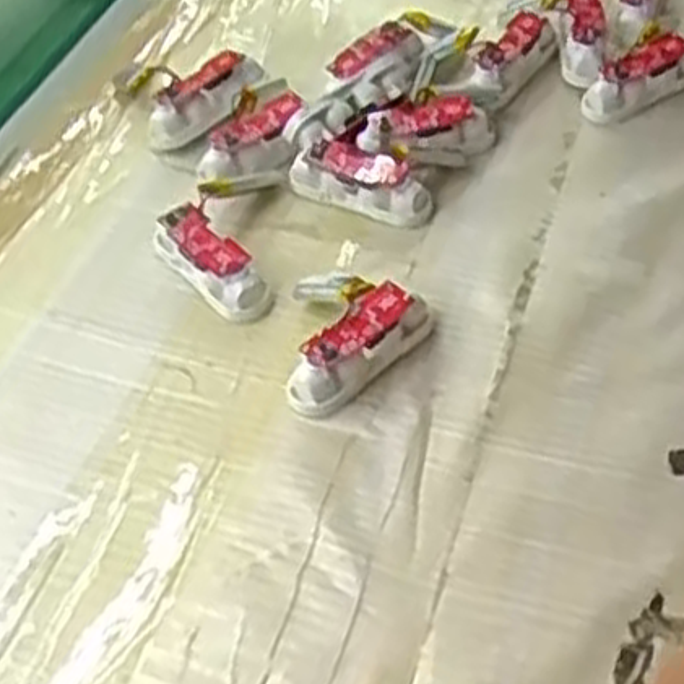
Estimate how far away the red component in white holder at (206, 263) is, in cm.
46.5
